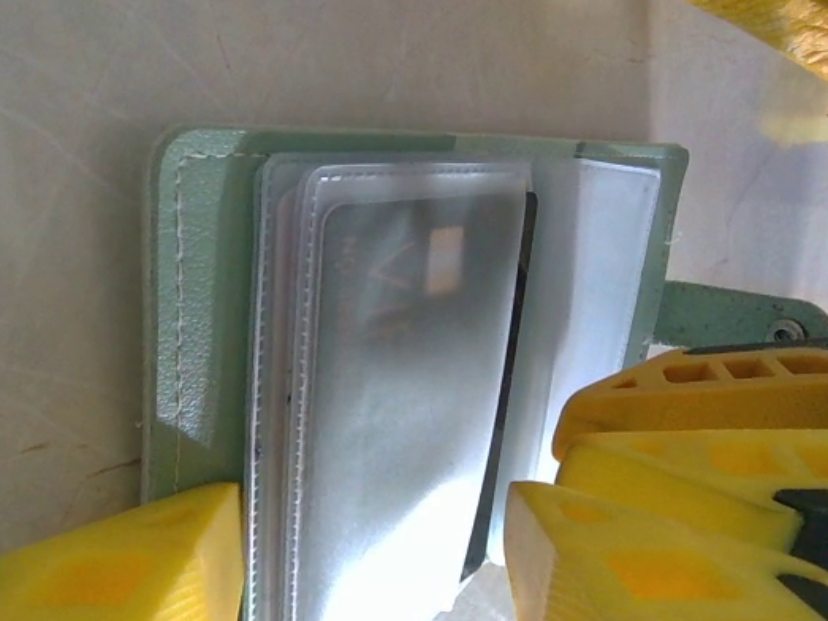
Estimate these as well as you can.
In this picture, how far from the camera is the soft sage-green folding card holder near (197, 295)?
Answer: 8.0 cm
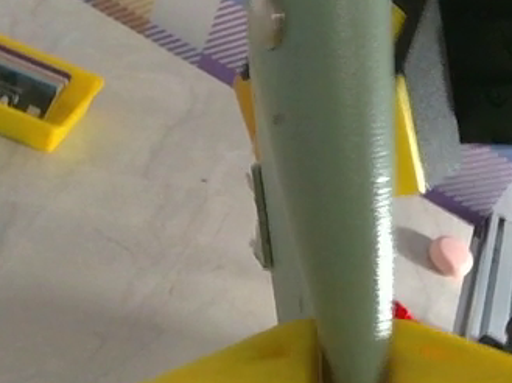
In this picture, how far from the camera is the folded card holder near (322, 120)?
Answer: 7.4 cm
